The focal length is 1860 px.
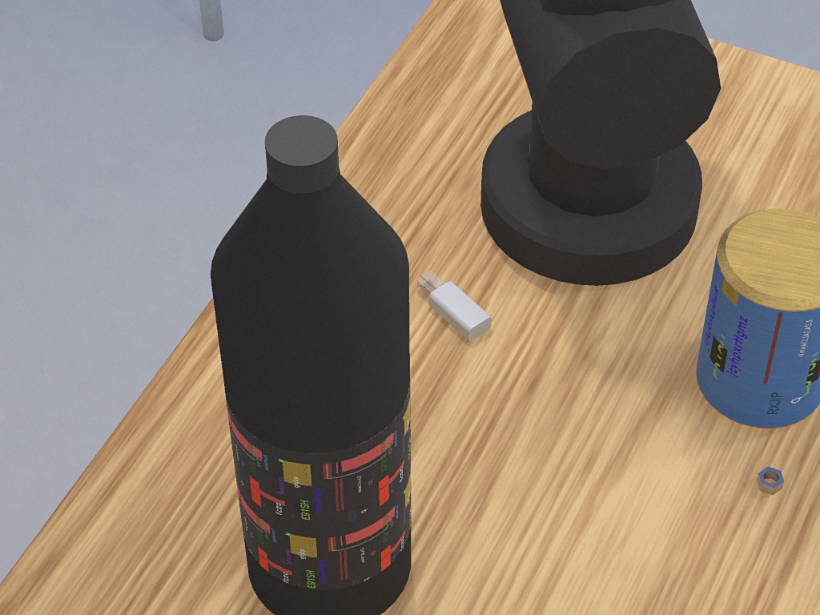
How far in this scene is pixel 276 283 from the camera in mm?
786

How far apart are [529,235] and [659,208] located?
0.08 meters

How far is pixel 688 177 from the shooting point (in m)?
1.14

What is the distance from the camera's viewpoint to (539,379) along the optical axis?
1.08m

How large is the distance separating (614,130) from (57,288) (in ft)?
4.29

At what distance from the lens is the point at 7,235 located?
7.508ft

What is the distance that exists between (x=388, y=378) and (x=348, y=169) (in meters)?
0.38

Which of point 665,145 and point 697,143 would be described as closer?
point 665,145

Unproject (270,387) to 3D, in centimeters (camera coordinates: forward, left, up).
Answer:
(82.2, 6.2, -3.6)

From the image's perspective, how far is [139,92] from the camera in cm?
245.7

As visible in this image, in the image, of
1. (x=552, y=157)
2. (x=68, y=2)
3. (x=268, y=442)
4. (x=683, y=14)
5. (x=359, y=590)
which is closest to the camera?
(x=268, y=442)

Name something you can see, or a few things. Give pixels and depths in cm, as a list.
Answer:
- bottle (317, 383): 81.4 cm
- plug (454, 306): 110.1 cm

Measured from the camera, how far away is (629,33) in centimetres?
98.8

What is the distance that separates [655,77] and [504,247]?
168 millimetres

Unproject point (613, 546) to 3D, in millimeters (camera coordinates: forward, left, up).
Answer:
(1003, -110, -129)

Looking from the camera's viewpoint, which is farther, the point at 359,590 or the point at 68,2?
the point at 68,2

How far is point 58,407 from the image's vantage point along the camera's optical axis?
2.11m

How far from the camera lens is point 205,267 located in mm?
2251
